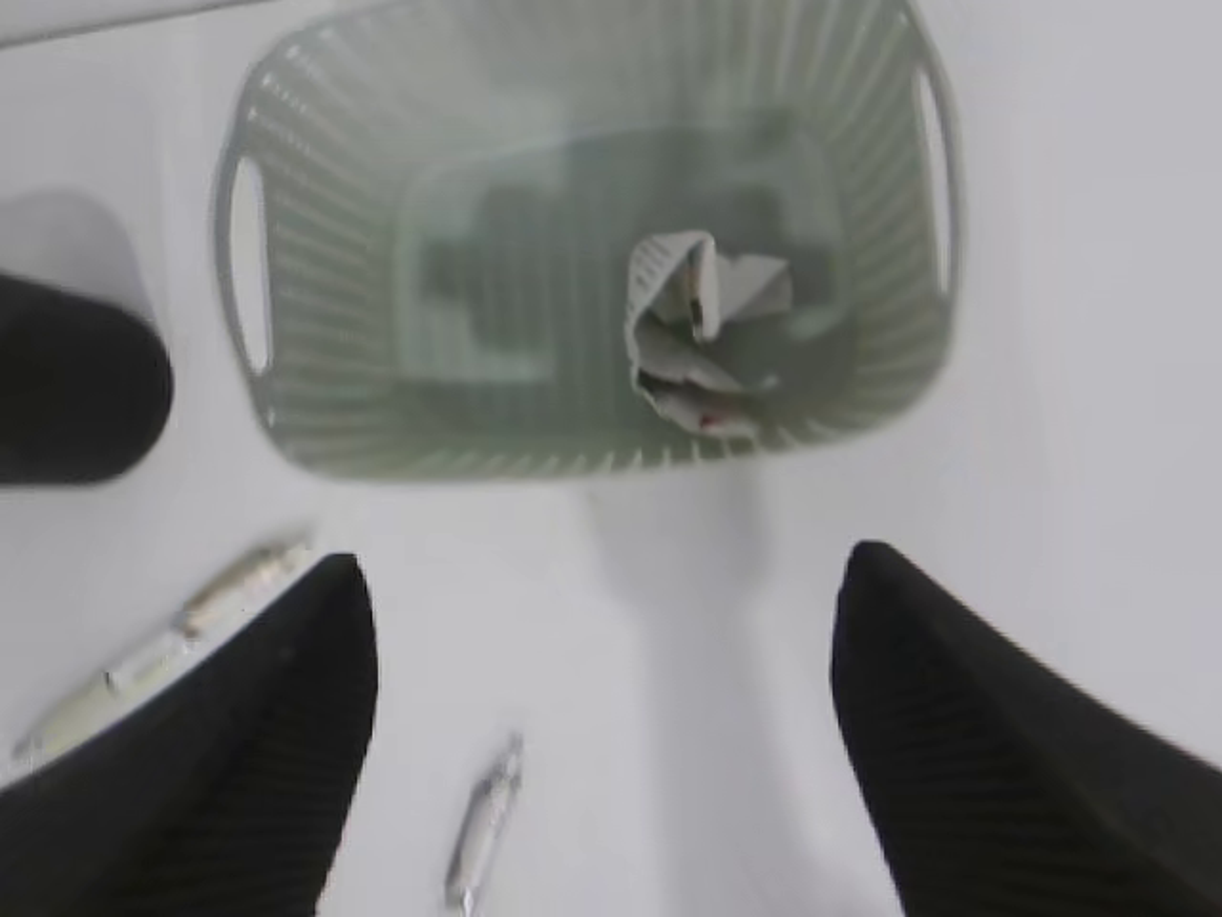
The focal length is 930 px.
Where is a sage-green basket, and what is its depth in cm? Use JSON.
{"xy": [461, 163], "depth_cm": 36.1}
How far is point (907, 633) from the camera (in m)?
0.095
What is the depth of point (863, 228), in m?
0.325
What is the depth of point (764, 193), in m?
0.345
